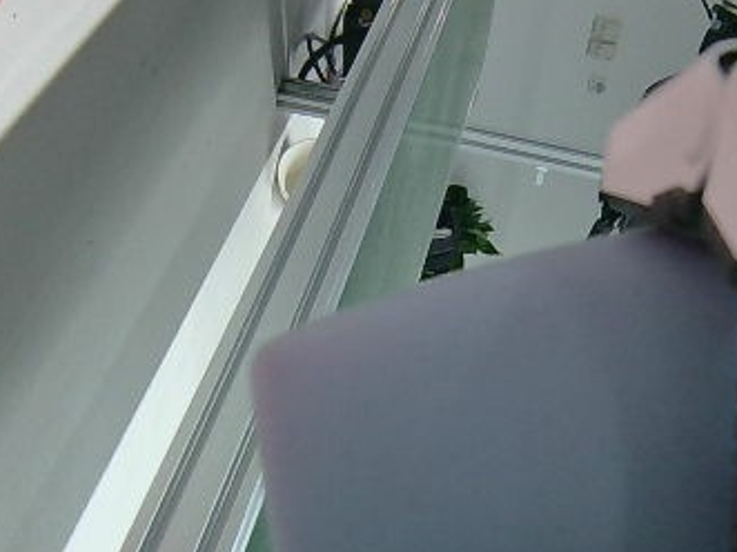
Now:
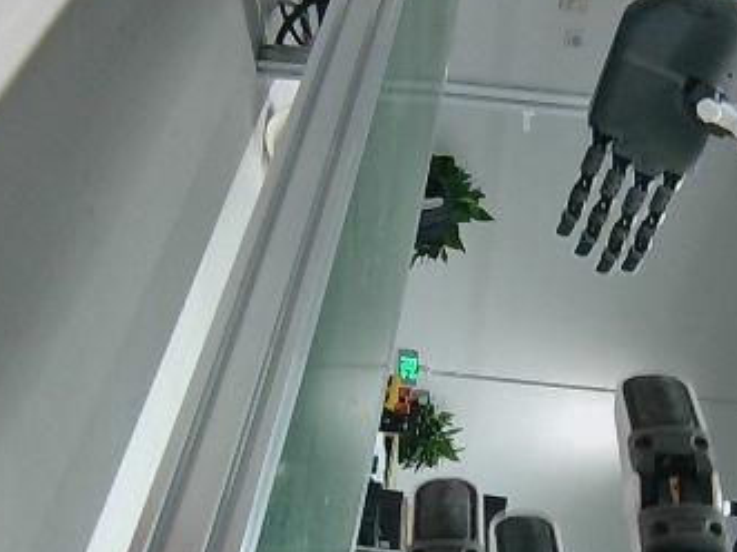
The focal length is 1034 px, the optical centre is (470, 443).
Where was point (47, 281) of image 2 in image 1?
[39, 312]
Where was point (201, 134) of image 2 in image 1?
[213, 166]
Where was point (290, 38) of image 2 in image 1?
[313, 74]
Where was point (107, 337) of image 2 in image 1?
[95, 367]
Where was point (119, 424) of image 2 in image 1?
[96, 453]
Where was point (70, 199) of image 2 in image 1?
[71, 230]
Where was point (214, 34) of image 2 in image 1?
[237, 68]
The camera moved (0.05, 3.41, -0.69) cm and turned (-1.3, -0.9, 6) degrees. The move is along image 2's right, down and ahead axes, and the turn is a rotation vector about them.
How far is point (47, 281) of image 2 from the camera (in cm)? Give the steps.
Match in image 1: (39, 312)
Lens distortion: small
Corrected for the turn = (39, 312) rotated by (1.3, 0.9, -6) degrees = (44, 334)
Parallax in y = 334 - 281 = 53 px
Pixels from centre = 334 - 443 = -109 px
Depth = (focal length * move down - pixels from centre * move ahead) / parallax = (1034 * 3.41 - (-109) * (-0.69)) / 53 = (3525.94 - 75.21) / 53 = 3450.73 / 53 = 65.1 cm
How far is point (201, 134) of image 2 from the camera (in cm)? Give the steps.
Match in image 1: (213, 166)
Lens distortion: small
Corrected for the turn = (213, 166) rotated by (1.3, 0.9, -6) degrees = (200, 170)
Parallax in y = 170 - 134 = 36 px
Pixels from centre = 170 - 443 = -273 px
Depth = (focal length * move down - pixels from centre * move ahead) / parallax = (1034 * 3.41 - (-273) * (-0.69)) / 36 = (3525.94 - 188.37) / 36 = 3337.57 / 36 = 92.7 cm
